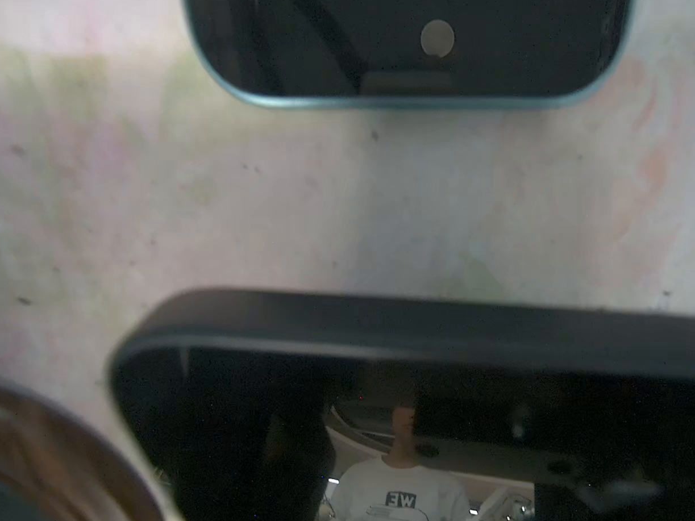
The depth of point <21, 177> is 9 cm.
Along the camera's viewing axis, point <320, 222> is 8 cm out.
Along the camera's viewing axis, point <678, 248> is 7 cm out.
The depth at point <18, 367> is 10 cm.
The depth at point <637, 140> is 7 cm.
Point <134, 56> is at a depth of 8 cm.
Point <314, 32> sits 7 cm from the camera.
The actual distance between point <314, 32> and point <21, 177> is close to 6 cm.
